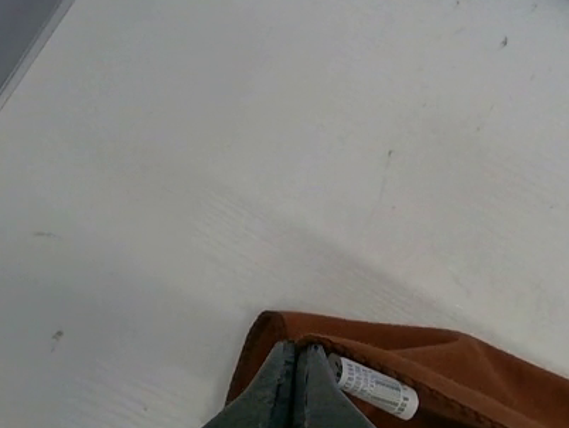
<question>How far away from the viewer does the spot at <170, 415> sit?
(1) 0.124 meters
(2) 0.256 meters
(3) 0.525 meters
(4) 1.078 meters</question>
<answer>2</answer>
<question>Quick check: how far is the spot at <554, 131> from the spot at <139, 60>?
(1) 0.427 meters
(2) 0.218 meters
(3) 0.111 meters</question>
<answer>2</answer>
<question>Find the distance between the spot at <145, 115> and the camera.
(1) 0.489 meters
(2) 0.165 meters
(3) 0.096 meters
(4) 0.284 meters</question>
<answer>4</answer>
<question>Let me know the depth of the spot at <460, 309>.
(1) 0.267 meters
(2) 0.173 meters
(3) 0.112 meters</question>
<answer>1</answer>
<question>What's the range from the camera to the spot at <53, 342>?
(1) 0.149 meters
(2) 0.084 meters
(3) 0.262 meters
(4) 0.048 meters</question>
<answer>3</answer>
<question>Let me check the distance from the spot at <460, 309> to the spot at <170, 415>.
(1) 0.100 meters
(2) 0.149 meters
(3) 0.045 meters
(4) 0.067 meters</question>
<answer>2</answer>
